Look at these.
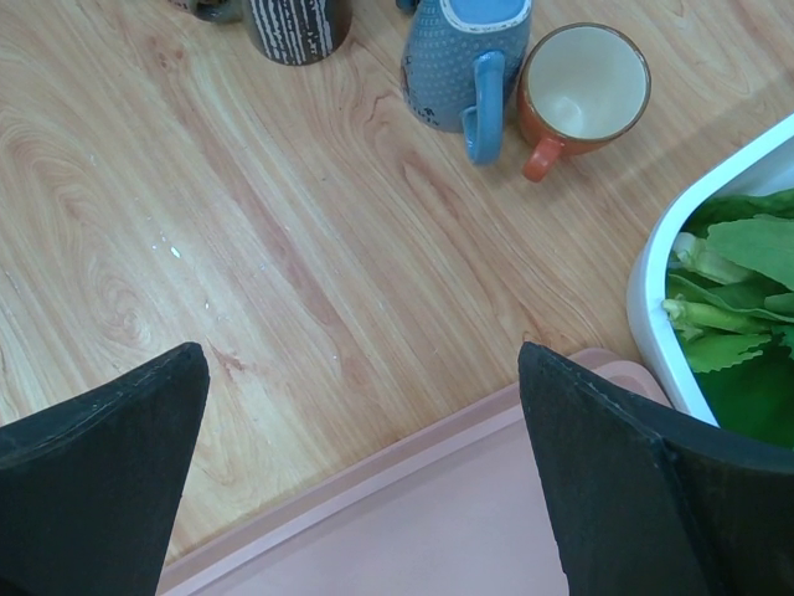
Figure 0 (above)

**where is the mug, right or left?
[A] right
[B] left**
A

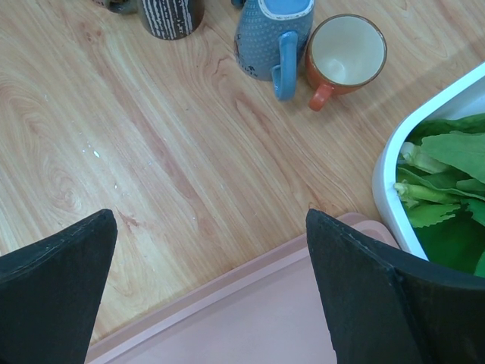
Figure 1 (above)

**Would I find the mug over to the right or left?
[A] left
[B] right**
B

